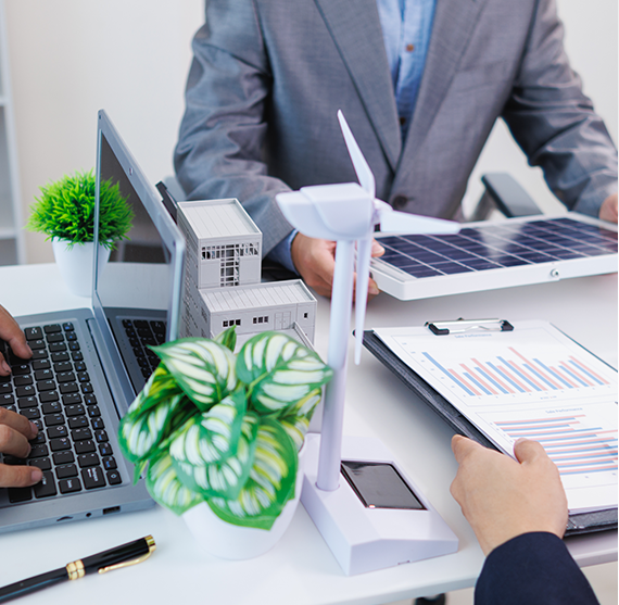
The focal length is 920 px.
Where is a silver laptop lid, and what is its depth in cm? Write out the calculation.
Position in the image: (134, 261)
Edge pixels: (103, 111), (123, 411)
Span in pixels = √((123 - 103)² + (411 - 111)²) = 301 px
Physical span ≈ 23.8 cm
Depth = focal length · physical span / span in pixels = 920 · 23.8 / 301 = 72.7 cm
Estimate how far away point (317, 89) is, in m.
1.25
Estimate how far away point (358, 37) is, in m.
1.21
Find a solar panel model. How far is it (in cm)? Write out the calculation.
Position in the image: (495, 256)
Edge pixels: (371, 272), (615, 241)
Span in pixels = √((615 - 371)² + (272 - 241)²) = 246 px
Physical span ≈ 26.6 cm
Depth = focal length · physical span / span in pixels = 920 · 26.6 / 246 = 99.5 cm
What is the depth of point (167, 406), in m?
0.59
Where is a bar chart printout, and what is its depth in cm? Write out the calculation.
Position in the image: (528, 395)
Edge pixels: (382, 328), (617, 456)
Span in pixels = √((617 - 382)² + (456 - 328)²) = 268 px
Physical span ≈ 23.2 cm
Depth = focal length · physical span / span in pixels = 920 · 23.2 / 268 = 79.6 cm
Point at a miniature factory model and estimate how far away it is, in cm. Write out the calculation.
Position in the image: (235, 277)
Edge pixels: (178, 203), (312, 342)
Span in pixels = √((312 - 178)² + (342 - 203)²) = 193 px
Physical span ≈ 15.3 cm
Depth = focal length · physical span / span in pixels = 920 · 15.3 / 193 = 72.9 cm
